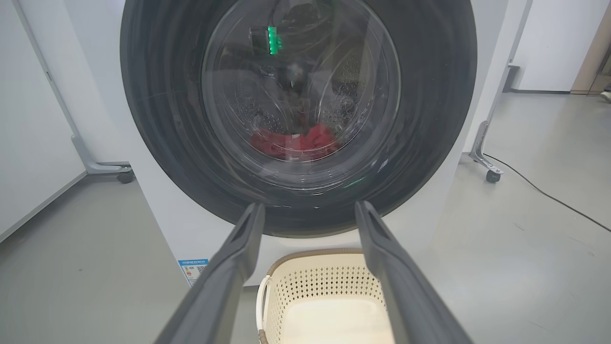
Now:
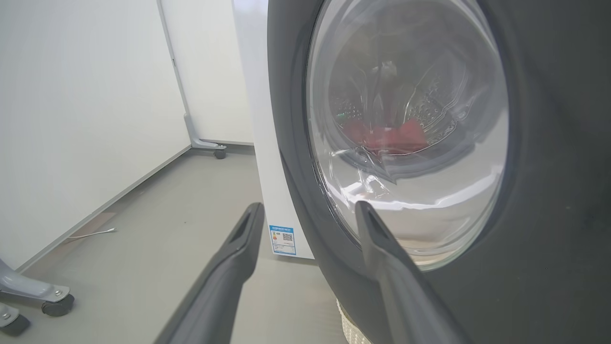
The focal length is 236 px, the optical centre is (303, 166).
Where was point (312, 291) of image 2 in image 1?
[240, 324]
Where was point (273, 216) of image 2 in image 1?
[180, 250]
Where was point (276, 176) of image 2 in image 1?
[172, 204]
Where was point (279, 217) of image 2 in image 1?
[189, 249]
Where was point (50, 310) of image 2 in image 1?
out of view
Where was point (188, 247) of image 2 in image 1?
[83, 303]
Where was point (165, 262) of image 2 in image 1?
[53, 328]
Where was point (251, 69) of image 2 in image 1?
[107, 79]
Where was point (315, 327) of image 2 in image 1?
out of view
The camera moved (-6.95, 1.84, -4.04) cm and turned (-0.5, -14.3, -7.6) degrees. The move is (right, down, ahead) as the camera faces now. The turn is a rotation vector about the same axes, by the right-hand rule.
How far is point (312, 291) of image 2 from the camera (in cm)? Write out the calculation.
Match in image 1: (240, 324)
Lens distortion: small
Corrected for the turn = (240, 324) rotated by (0.5, 14.3, 7.6) degrees = (281, 309)
Parallax in x = 281 - 312 = -31 px
Pixels from centre = 281 - 303 = -22 px
Depth = (focal length * move right - pixels from centre * move ahead) / parallax = (236 * (-6.95) - (-22) * (-4.04)) / (-31) = (-1640.2 - 88.88) / (-31) = -1729.08 / (-31) = 55.8 cm
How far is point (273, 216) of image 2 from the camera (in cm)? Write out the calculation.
Match in image 1: (180, 250)
Lens distortion: small
Corrected for the turn = (180, 250) rotated by (0.5, 14.3, 7.6) degrees = (239, 228)
Parallax in x = 239 - 273 = -34 px
Pixels from centre = 239 - 303 = -64 px
Depth = (focal length * move right - pixels from centre * move ahead) / parallax = (236 * (-6.95) - (-64) * (-4.04)) / (-34) = (-1640.2 - 258.56) / (-34) = -1898.76 / (-34) = 55.8 cm
